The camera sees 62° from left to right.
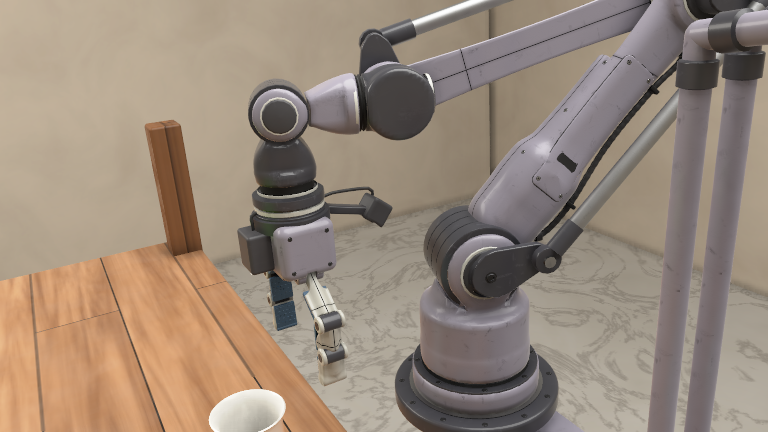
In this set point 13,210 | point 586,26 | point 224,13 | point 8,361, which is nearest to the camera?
point 586,26

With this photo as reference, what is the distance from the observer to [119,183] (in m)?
2.932

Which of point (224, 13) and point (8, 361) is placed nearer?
point (8, 361)

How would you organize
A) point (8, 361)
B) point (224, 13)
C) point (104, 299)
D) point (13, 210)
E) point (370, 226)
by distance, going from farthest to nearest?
point (370, 226), point (224, 13), point (13, 210), point (104, 299), point (8, 361)

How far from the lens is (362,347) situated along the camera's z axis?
242.6 centimetres

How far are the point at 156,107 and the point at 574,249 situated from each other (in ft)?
6.877

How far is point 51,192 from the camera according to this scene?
2803 mm

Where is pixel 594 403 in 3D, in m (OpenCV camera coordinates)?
(0.667, 0.594, 2.026)

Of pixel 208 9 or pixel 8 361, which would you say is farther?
pixel 208 9

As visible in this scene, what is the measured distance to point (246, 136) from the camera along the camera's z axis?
10.383 feet

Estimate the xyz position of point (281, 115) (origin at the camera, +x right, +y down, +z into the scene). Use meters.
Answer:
(-0.083, -0.081, 0.515)

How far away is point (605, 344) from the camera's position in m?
2.338

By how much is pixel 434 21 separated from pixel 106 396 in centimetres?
65.1

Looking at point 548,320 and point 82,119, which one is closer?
point 548,320

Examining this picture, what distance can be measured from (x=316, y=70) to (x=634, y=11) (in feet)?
9.127

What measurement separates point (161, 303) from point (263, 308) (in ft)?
5.561

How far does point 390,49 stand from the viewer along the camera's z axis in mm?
581

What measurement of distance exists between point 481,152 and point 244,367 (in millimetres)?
3178

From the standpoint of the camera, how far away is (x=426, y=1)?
11.320ft

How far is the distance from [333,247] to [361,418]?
1593 mm

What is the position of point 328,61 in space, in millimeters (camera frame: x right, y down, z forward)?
(-284, -790, 3269)

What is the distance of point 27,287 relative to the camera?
3.949ft

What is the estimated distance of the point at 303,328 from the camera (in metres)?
2.590
